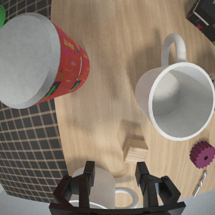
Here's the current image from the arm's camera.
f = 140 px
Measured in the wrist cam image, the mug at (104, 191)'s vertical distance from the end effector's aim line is 57 mm down.
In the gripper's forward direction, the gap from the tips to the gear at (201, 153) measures 36 mm.
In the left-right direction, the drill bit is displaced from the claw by 185 mm right.
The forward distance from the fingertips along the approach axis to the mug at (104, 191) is 19 mm.
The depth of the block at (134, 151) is 173 mm.
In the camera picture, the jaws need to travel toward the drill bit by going down.
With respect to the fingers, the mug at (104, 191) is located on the left.
